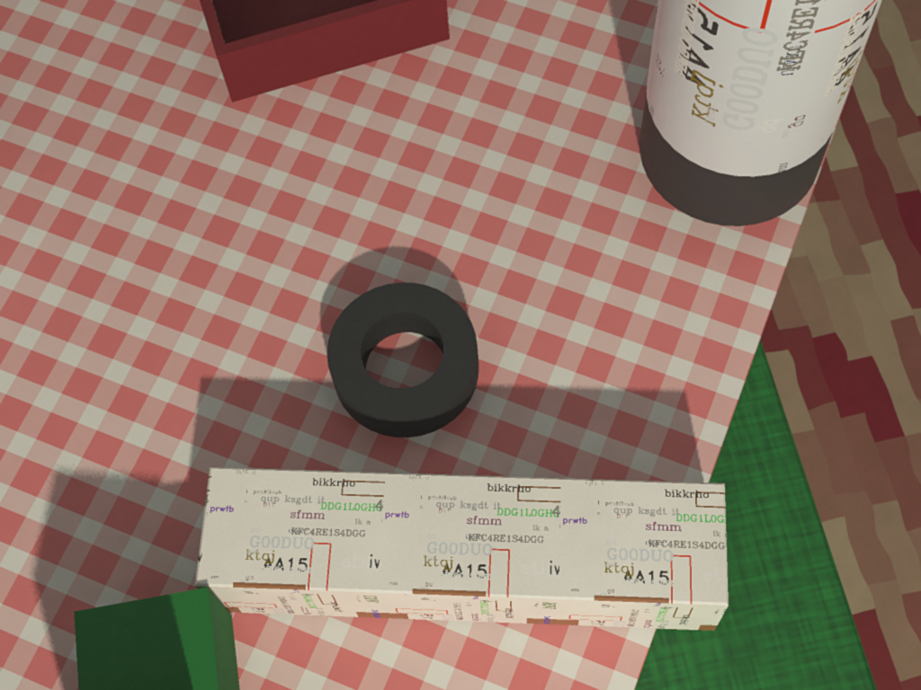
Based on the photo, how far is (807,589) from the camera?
514mm

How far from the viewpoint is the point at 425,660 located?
509 millimetres

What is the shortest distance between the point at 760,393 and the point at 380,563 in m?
0.168

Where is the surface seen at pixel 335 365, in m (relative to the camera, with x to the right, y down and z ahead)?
(-0.048, 0.008, 0.537)

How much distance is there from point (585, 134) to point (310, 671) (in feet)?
0.822

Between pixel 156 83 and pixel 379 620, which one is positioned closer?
pixel 379 620

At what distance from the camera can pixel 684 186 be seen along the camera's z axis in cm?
56.1

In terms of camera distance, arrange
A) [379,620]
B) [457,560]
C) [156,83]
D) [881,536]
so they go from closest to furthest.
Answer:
[457,560] < [379,620] < [156,83] < [881,536]

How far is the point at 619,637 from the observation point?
20.04 inches

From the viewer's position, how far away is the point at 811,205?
5.120ft

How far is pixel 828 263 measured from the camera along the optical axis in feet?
5.021

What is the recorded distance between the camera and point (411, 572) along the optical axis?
0.481 metres

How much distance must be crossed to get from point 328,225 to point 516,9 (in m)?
0.134

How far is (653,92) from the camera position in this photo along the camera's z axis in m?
0.539

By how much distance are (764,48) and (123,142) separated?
283mm

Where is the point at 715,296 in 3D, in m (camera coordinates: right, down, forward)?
(0.102, -0.020, 0.563)

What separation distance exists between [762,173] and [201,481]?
0.246m

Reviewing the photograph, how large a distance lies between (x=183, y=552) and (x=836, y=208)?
3.859 ft

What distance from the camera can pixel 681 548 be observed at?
1.576 ft

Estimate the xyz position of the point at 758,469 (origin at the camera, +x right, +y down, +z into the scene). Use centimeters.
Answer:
(11.4, 4.7, 53.4)

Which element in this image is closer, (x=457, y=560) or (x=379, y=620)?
(x=457, y=560)

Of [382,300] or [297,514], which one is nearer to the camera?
[297,514]

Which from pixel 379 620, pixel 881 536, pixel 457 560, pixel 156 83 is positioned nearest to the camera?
pixel 457 560
